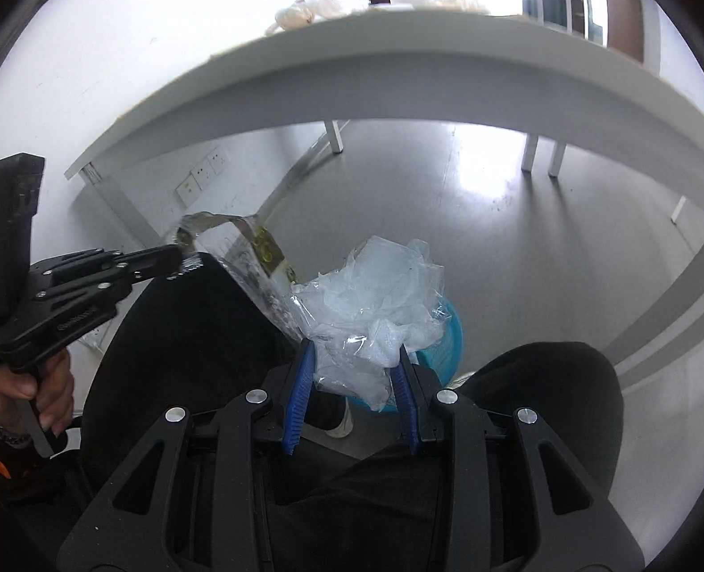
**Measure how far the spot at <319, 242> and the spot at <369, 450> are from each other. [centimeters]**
It's about 74 centimeters.

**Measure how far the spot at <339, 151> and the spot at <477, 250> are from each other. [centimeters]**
It's about 93 centimeters.

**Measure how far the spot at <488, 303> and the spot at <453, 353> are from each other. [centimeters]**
It's about 36 centimeters.

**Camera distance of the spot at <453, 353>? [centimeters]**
I'd estimate 48 centimeters.

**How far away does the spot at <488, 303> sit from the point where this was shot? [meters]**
Roughly 0.76 meters.

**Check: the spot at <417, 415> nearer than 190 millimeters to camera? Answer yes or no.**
Yes

